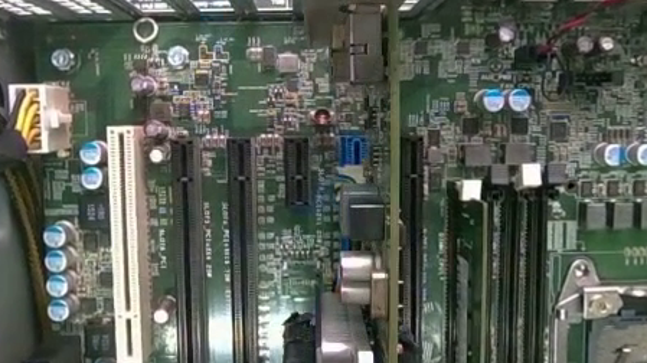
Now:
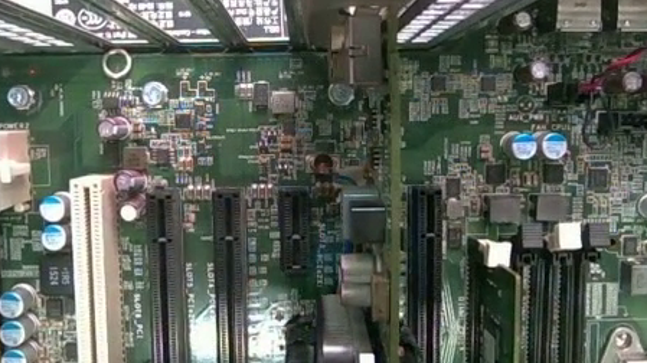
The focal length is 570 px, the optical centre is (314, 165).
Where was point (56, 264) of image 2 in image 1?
[93, 202]
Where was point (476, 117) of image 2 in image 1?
[453, 77]
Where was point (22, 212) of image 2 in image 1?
[63, 158]
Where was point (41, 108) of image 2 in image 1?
[79, 69]
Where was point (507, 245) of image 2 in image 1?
[479, 182]
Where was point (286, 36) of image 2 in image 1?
[290, 7]
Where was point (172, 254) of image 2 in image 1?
[192, 192]
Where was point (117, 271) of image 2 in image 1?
[145, 209]
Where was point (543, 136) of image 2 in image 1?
[510, 92]
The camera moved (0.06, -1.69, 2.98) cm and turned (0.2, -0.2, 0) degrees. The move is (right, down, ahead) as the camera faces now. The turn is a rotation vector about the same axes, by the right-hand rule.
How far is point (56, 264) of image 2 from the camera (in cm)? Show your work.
Same point in image 1: (93, 202)
Lens distortion: small
With the camera's turn undone = (93, 202) rotated by (-0.2, 0.2, 0) degrees = (95, 204)
Shift in y = 204 - 264 = -60 px
Pixels from centre = 204 - 165 = 39 px
Depth = (focal length · move down - pixels from centre · move ahead) / shift = (570 · (-1.69) - 39 · 2.98) / (-60) = (-963.3 - 116.22) / (-60) = -1079.52 / (-60) = 18.0 cm
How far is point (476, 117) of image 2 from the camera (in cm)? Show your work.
Same point in image 1: (453, 77)
Lens distortion: small
With the camera's turn undone = (453, 77) rotated by (-0.2, 0.2, 0) degrees = (455, 79)
Shift in y = 79 - 117 = -38 px
Pixels from centre = 79 - 165 = -86 px
Depth = (focal length · move down - pixels from centre · move ahead) / shift = (570 · (-1.69) - (-86) · 2.98) / (-38) = (-963.3 - (-256.28)) / (-38) = -707.02 / (-38) = 18.6 cm
